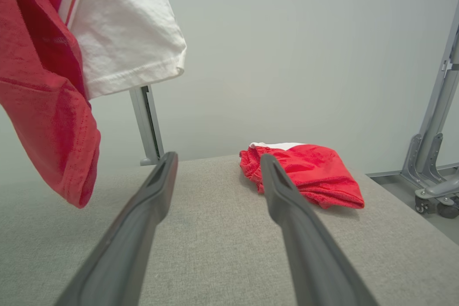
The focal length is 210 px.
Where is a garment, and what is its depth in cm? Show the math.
Position in the image: (121, 24)
Edges: (79, 45), (175, 21)
Size in the image = √((175 − 79)² + (45 − 21)²) = 99 px
Real size ≈ 9.4 cm
Distance = focal length × real size ÷ size in the image = 210 × 9.4 ÷ 99 = 19.9 cm
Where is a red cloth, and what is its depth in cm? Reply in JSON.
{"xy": [310, 162], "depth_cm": 36.3}
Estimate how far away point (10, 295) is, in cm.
20.3
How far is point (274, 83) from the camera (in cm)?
66.8
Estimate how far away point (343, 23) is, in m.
0.607
